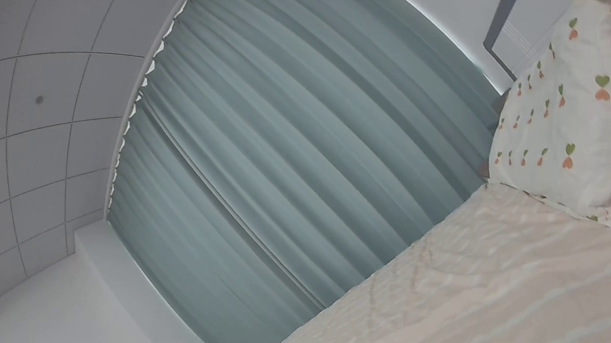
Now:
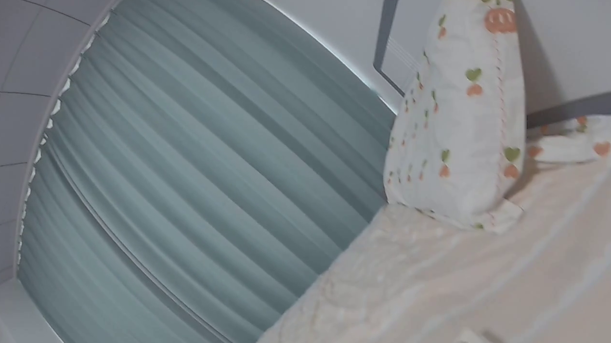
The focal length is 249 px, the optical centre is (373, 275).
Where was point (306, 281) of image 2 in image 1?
[394, 247]
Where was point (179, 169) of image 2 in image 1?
[280, 130]
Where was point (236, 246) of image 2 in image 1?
[330, 206]
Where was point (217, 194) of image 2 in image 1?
[316, 156]
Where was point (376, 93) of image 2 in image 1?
[480, 70]
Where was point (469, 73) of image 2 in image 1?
[598, 79]
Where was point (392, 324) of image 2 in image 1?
[509, 291]
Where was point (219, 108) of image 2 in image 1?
[321, 75]
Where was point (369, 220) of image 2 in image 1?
[464, 196]
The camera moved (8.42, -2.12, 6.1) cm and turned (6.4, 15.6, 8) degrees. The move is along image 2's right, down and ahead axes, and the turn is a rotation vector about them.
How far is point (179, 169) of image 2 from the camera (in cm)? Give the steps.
In image 1: (280, 130)
Lens distortion: too large to triangulate
Depth: about 109.9 cm
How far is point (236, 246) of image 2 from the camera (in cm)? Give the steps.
In image 1: (330, 206)
Lens distortion: too large to triangulate
Depth: about 128.3 cm
